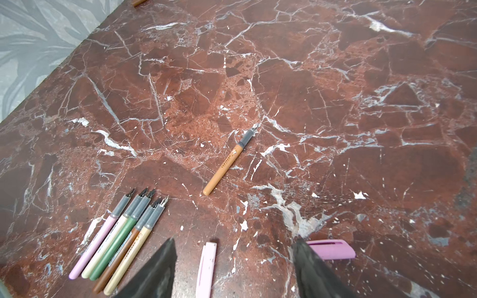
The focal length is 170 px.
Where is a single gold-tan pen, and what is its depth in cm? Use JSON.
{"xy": [226, 163], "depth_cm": 23.9}
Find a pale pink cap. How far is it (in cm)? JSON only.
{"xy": [206, 268], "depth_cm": 19.0}
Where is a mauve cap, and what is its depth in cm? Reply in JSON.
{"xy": [332, 249], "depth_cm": 17.8}
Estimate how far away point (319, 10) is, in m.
0.340
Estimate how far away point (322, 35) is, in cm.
31.2
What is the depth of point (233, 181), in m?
0.236
